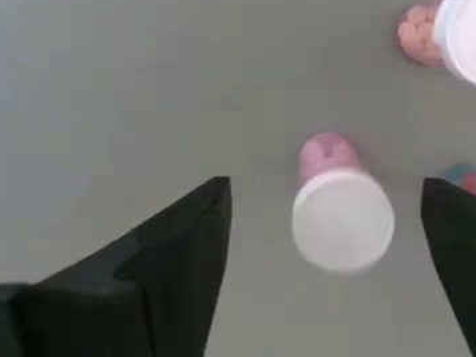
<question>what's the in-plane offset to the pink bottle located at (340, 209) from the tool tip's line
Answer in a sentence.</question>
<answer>The end effector points straight at the pink bottle located at (340, 209) after shifting 0.3 centimetres to the right and 0.5 centimetres down.</answer>
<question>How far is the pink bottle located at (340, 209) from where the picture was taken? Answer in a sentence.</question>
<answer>The pink bottle located at (340, 209) is at a depth of 11.3 centimetres.</answer>
